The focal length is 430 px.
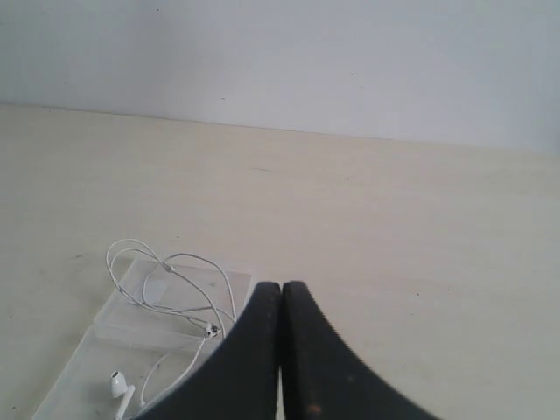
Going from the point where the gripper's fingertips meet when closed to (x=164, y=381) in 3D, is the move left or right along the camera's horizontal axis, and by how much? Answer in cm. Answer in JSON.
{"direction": "left", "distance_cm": 8.2}

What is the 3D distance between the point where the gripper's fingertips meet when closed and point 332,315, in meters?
0.260

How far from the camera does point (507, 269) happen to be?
437mm

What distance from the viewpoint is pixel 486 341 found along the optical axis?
0.357m

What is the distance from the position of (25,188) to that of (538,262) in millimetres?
565

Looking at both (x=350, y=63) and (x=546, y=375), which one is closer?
(x=546, y=375)

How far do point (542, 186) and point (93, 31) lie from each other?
669 mm

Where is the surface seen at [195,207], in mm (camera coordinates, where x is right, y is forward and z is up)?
(-95, 490, -16)

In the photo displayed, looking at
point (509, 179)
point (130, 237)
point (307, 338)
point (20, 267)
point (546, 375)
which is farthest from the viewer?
point (509, 179)

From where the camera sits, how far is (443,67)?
0.620 m

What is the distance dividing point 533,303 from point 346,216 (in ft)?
0.648

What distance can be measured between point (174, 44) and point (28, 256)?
370 millimetres

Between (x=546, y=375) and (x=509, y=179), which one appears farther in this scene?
(x=509, y=179)

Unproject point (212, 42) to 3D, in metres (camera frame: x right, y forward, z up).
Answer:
(-0.097, 0.628, 0.219)

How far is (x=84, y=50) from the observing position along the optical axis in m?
0.651

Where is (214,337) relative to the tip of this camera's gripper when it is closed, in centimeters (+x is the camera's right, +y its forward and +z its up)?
(-5.1, 21.7, -7.8)

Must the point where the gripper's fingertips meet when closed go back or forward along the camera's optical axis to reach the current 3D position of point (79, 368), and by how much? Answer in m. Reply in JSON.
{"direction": "forward", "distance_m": 0.187}

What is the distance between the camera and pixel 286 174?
572mm

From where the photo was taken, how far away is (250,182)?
548 millimetres

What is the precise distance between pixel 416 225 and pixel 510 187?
0.600 feet

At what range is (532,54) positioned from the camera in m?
0.599

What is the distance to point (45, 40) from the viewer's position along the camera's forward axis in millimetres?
649

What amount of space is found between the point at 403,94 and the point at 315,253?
1.095ft

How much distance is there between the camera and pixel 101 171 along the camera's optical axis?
54.5 cm

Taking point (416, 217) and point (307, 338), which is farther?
point (416, 217)

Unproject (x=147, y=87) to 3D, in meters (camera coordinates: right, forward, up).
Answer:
(-0.205, 0.678, 0.165)

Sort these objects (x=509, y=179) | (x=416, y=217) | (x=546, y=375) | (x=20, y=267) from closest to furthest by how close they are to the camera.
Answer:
(x=546, y=375)
(x=20, y=267)
(x=416, y=217)
(x=509, y=179)
